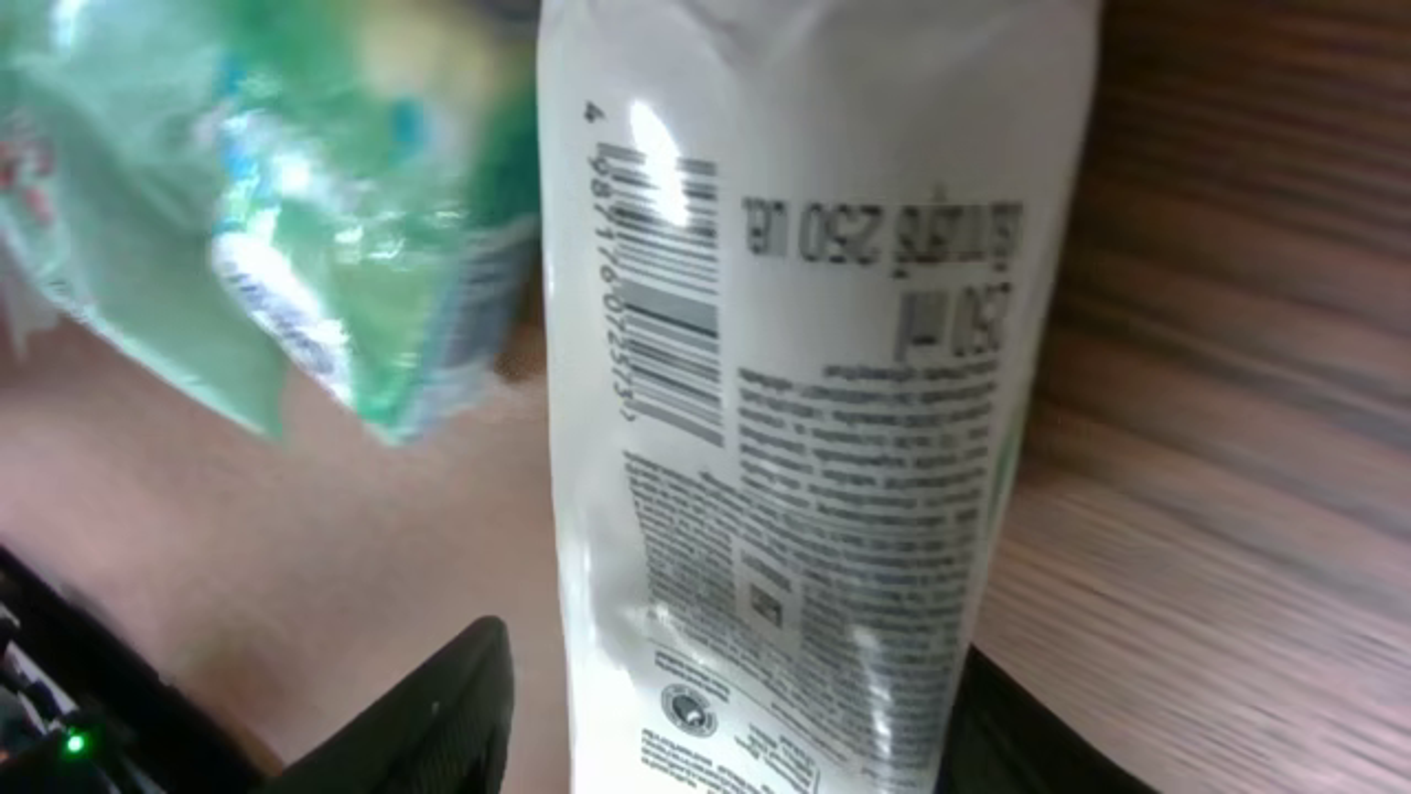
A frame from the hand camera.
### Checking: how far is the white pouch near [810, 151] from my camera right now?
6 cm.

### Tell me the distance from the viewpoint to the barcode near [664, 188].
6 cm.

